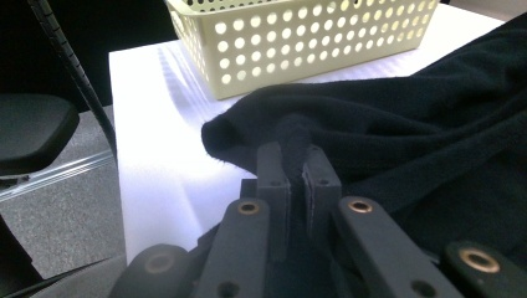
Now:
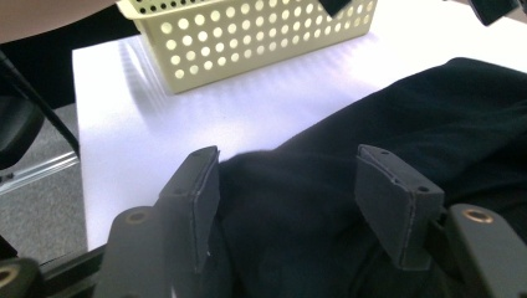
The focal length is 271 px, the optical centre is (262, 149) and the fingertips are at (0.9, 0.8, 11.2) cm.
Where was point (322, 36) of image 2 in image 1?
[374, 48]
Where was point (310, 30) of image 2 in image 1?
[362, 40]
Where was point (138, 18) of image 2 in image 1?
[193, 14]
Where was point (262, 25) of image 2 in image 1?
[317, 32]
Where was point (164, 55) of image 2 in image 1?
[214, 57]
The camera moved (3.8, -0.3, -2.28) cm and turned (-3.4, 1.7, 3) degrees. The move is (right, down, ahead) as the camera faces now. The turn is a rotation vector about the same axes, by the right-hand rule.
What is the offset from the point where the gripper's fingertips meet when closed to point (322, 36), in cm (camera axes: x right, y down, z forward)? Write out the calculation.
Match in image 1: (374, 48)
Lens distortion: small
With the camera's turn undone = (374, 48) rotated by (3.4, -1.7, -3) degrees = (361, 25)
Shift in x = 361 - 322 = 39 px
Pixels from centre = 361 - 262 = 99 px
Depth = (focal length · move right - pixels from centre · move ahead) / shift = (271 · 3.8 - 99 · (-2.28)) / 39 = (1029.8 - (-225.72)) / 39 = 1255.52 / 39 = 32.2 cm
Right of the camera = (x - centre x) · depth / focal length = (322 - 262) · 32.2 / 271 = 7.1 cm
Down from the camera = (y - centre y) · depth / focal length = (36 - 149) · 32.2 / 271 = -13.4 cm
From the fingertips = (right, down, depth) - fingertips = (7.1, -13.4, 32.2) - (0.9, 0.8, 11.2) = (6.2, -14.2, 21.0) cm
Would the fingertips close on that exact spot? no
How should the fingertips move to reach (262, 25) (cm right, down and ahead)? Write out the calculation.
Match in image 1: (317, 32)
Lens distortion: small
With the camera's turn undone = (317, 32) rotated by (3.4, -1.7, -3) degrees = (303, 10)
Shift in x = 303 - 262 = 41 px
Pixels from centre = 303 - 262 = 41 px
Depth = (focal length · move right - pixels from centre · move ahead) / shift = (271 · 3.8 - 41 · (-2.28)) / 41 = (1029.8 - (-93.48)) / 41 = 1123.28 / 41 = 27.4 cm
Right of the camera = (x - centre x) · depth / focal length = (262 - 262) · 27.4 / 271 = 0.0 cm
Down from the camera = (y - centre y) · depth / focal length = (25 - 149) · 27.4 / 271 = -12.5 cm
From the fingertips = (right, down, depth) - fingertips = (0.0, -12.5, 27.4) - (0.9, 0.8, 11.2) = (-0.9, -13.3, 16.2) cm
Would the fingertips close on that exact spot? no
